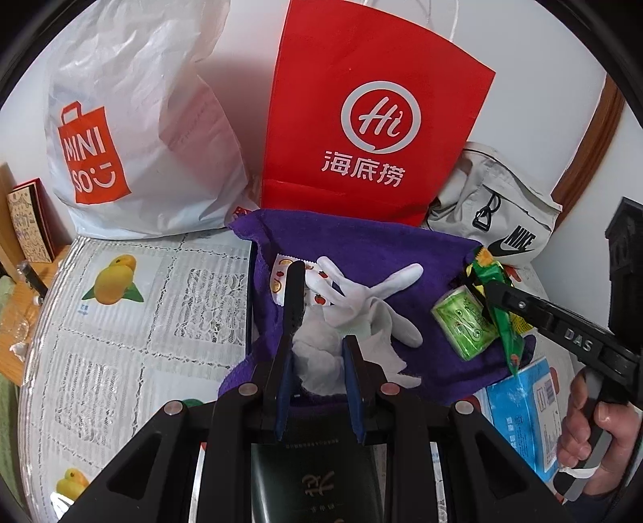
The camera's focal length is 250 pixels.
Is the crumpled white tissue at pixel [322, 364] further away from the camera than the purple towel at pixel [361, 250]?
No
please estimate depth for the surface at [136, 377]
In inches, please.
Around 6.2 in.
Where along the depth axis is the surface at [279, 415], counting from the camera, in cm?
6.8 cm.
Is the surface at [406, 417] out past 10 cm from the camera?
No
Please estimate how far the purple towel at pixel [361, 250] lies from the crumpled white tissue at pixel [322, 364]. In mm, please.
My estimate is 207 mm.
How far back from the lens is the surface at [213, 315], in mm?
That's 212 mm.
